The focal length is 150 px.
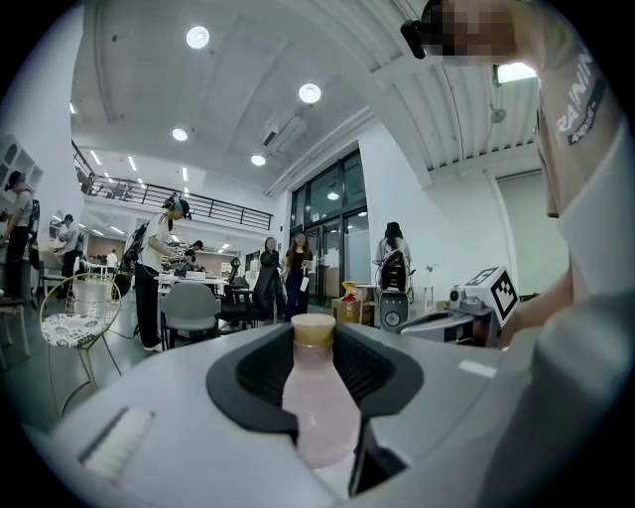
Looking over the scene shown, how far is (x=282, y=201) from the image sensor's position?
19.635 feet

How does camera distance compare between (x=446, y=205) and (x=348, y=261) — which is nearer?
(x=446, y=205)

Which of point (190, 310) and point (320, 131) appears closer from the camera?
point (190, 310)

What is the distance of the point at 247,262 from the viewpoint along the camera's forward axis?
646.8cm

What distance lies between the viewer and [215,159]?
4.53 metres

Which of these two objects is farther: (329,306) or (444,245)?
(329,306)

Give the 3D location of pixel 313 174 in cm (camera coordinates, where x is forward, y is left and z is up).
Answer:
(503.3, 13.4, 283.4)

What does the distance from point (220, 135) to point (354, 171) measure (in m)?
4.56

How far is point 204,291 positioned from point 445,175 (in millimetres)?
3568

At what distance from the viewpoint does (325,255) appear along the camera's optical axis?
4.43 m

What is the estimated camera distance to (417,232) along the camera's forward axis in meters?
2.33

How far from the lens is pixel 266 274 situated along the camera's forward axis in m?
1.79

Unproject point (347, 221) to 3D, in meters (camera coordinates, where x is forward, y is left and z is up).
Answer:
(4.053, -0.859, 0.857)

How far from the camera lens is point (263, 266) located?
196.3 centimetres

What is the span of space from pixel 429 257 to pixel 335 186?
344.4 centimetres

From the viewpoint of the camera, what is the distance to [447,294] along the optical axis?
185.2cm

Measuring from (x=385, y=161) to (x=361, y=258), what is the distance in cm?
231.6

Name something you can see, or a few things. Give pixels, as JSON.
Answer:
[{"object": "pale pink bottle", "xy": [319, 402]}]
